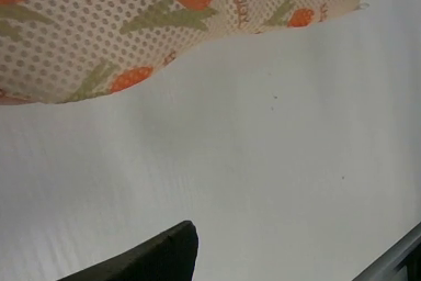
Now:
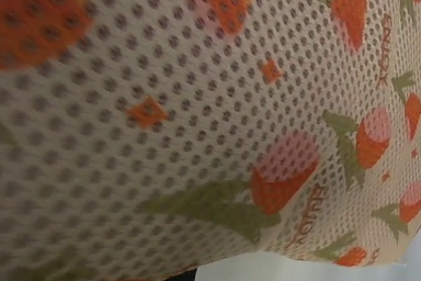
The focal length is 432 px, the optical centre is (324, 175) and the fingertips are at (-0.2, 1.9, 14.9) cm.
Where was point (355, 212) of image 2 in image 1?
out of view
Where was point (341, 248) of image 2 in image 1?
[285, 14]
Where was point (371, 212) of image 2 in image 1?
out of view
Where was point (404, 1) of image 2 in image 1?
out of view
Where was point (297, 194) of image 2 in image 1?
out of view
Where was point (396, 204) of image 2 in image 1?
out of view
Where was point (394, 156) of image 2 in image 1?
out of view
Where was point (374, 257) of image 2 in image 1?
[324, 11]
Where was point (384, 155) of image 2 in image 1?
out of view
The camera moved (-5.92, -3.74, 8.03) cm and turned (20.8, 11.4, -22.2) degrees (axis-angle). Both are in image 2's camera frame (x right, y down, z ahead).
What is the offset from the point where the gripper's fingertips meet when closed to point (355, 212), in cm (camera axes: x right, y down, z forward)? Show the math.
Match in image 1: out of view, so can't triangulate
Estimated depth ≈ 16.1 cm
Right of the camera = (x - centre x) · depth / focal length = (355 - 324) · 16.1 / 432 = 1.2 cm
Down from the camera = (y - centre y) · depth / focal length = (212 - 175) · 16.1 / 432 = 1.4 cm
Offset = (right, down, depth) - fingertips = (1.2, 1.4, 16.1) - (-0.2, 1.9, 14.9) = (1.4, -0.5, 1.2) cm
Would the fingertips close on that exact spot? maybe
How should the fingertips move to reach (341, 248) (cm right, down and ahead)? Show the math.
Match in image 1: (285, 14)
Lens distortion: small
Without the rotation = (285, 14) rotated by (-20.8, -11.4, 22.2) degrees = (235, 154)
Shift in x = 235 - 341 = -106 px
Pixels from centre = 235 - 324 = -89 px
Depth = (focal length · move right - pixels from centre · move ahead) / shift = (432 · (-5.92) - (-89) · 8.03) / (-106) = (-2557.44 - (-714.67)) / (-106) = -1842.77 / (-106) = 17.4 cm
Right of the camera = (x - centre x) · depth / focal length = (341 - 324) · 17.4 / 432 = 0.7 cm
Down from the camera = (y - centre y) · depth / focal length = (248 - 175) · 17.4 / 432 = 2.9 cm
Offset = (right, down, depth) - fingertips = (0.7, 2.9, 17.4) - (-0.2, 1.9, 14.9) = (0.9, 1.0, 2.5) cm
Would the fingertips close on that exact spot? no
